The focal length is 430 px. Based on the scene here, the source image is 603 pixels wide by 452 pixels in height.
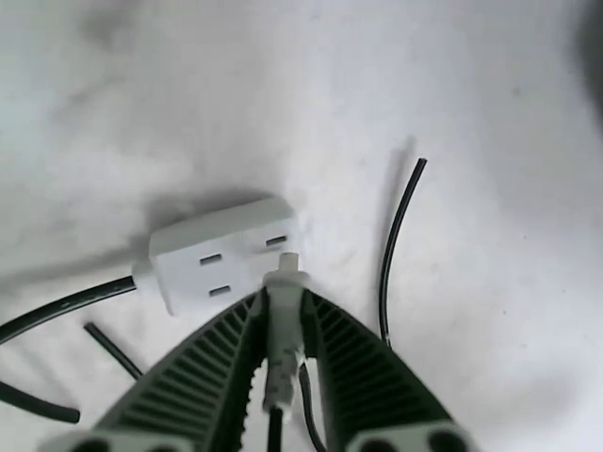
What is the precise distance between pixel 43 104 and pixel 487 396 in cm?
23.9

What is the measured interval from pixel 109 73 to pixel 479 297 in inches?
6.95

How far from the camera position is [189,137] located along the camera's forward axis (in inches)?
5.59

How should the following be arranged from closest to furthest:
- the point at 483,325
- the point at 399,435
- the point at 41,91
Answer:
the point at 399,435
the point at 41,91
the point at 483,325

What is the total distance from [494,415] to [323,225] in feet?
0.519

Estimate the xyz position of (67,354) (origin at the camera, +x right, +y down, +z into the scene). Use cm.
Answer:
(-8.4, 4.9, 15.9)

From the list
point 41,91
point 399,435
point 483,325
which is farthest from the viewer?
point 483,325

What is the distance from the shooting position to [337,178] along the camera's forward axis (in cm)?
16.1

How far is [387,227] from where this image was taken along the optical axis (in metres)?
0.172

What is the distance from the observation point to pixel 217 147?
145 millimetres

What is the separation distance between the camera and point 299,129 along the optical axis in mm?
150

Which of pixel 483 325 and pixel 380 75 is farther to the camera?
pixel 483 325

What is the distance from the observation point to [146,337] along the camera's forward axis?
16.5cm

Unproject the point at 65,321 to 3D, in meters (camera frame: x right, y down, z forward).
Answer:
(-0.083, 0.036, 0.156)

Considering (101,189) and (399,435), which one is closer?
(399,435)

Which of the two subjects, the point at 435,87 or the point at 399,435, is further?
the point at 435,87

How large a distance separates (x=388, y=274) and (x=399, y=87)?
2.92 inches

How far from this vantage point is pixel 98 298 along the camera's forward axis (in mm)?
147

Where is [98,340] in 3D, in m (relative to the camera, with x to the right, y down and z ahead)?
(-0.072, 0.044, 0.158)

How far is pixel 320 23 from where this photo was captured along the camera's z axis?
0.137 meters

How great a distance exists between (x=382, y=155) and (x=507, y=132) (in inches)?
2.07

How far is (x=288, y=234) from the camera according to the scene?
0.152m

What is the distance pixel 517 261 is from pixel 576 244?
32 millimetres
